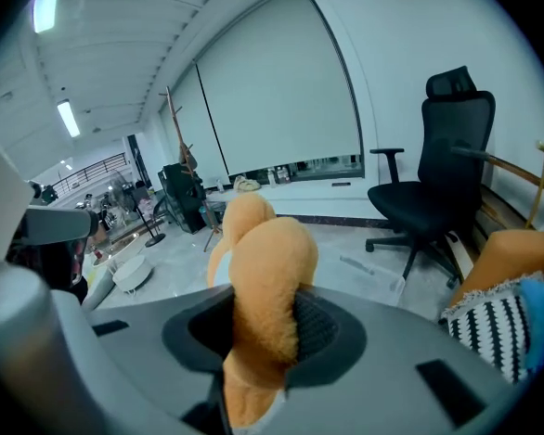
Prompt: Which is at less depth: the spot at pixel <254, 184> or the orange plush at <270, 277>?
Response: The orange plush at <270, 277>, by the look of it.

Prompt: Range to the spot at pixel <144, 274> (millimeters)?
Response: 1036mm or so.

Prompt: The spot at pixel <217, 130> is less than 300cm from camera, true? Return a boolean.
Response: True

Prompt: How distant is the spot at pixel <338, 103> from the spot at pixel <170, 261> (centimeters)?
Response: Best guess: 227.7cm.

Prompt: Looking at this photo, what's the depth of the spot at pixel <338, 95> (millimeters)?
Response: 856mm, roughly.

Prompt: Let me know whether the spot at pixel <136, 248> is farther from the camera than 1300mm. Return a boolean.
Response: True

